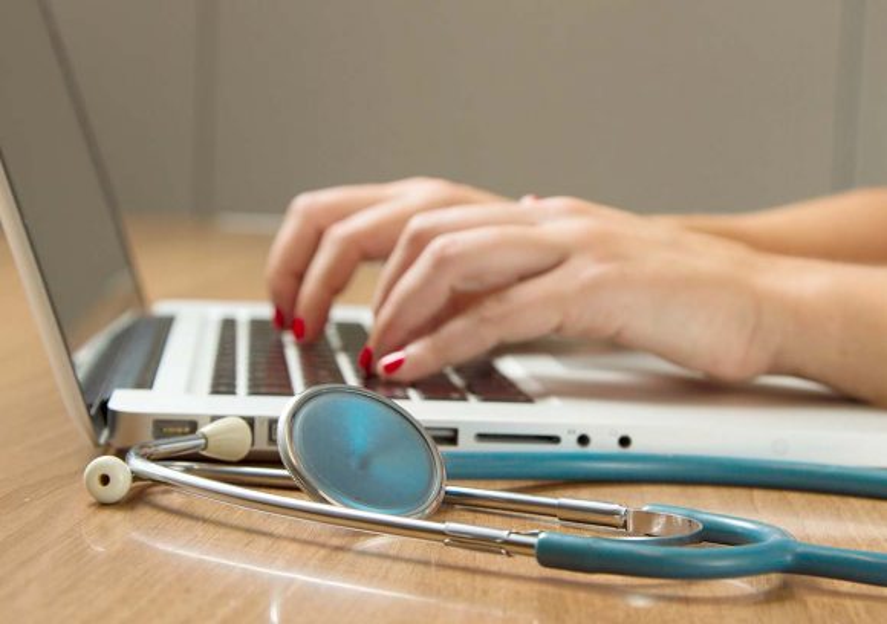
From the viewpoint of this photo, the stethoscope metal stem near (494, 503) is 51.4 cm away.
The laptop trackpad near (647, 380) and the laptop keyboard near (331, 370) sit about 10.8 cm from each other.
The overall length of the stethoscope chest piece near (361, 451) works out to 4.4 cm.
A ruler laid along the laptop trackpad near (647, 380) would read about 11.3 cm.
The range from the camera to the laptop trackpad near (647, 380) is 69.0 cm.
